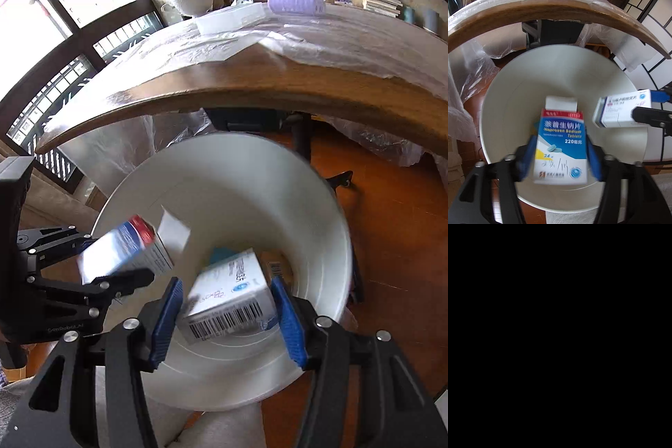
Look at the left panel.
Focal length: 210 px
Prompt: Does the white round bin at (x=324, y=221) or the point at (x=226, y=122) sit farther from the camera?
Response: point at (x=226, y=122)

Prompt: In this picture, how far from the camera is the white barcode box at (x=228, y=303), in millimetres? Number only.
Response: 96

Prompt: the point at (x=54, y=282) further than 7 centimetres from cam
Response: yep

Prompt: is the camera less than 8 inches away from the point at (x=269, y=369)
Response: yep

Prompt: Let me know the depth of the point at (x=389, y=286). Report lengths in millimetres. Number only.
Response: 661

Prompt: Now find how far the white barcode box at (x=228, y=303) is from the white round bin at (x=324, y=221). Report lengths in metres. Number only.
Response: 0.113

